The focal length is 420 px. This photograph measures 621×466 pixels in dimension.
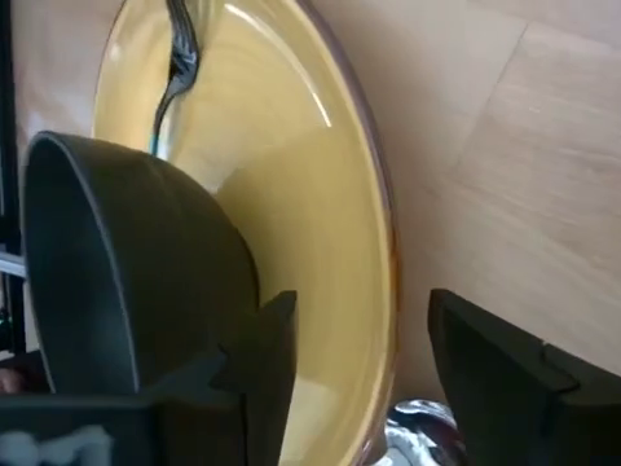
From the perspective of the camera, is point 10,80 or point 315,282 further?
point 10,80

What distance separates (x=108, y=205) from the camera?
13.4cm

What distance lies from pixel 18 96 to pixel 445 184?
0.610 metres

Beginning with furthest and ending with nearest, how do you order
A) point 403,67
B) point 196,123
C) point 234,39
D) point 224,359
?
point 196,123 → point 234,39 → point 403,67 → point 224,359

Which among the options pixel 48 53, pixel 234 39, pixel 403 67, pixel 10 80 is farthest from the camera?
pixel 10 80

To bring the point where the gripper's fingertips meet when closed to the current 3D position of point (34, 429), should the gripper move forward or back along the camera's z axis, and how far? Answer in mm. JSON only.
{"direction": "back", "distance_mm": 73}

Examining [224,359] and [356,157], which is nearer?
[224,359]

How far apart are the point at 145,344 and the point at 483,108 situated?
12.1 centimetres

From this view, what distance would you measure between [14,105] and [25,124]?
0.172 feet

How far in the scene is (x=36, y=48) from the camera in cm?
44.5

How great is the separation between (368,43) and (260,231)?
0.304 feet

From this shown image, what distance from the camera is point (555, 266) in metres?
0.114

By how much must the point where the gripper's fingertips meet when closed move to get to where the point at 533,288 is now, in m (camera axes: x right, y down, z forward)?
(0.051, -0.003, 0.010)

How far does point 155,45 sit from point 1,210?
0.550 m

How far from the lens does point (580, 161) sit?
0.106 meters

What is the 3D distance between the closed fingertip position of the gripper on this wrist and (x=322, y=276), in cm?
5.9

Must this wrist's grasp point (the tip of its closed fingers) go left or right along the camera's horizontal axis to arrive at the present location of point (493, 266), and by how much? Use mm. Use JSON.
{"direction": "right", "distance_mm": 42}

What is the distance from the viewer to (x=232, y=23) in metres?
0.189

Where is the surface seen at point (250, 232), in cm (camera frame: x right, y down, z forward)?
(-2.8, 0.0, 20.2)

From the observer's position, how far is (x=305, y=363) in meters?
0.180

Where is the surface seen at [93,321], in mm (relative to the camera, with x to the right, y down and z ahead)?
(-120, 49, 235)

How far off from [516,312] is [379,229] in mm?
48

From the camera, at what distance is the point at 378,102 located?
0.148 m

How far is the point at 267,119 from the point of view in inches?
7.18

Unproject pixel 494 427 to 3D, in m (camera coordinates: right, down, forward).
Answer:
(0.033, 0.034, 0.073)

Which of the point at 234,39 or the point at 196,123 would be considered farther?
the point at 196,123

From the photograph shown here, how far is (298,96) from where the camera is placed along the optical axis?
0.165 meters
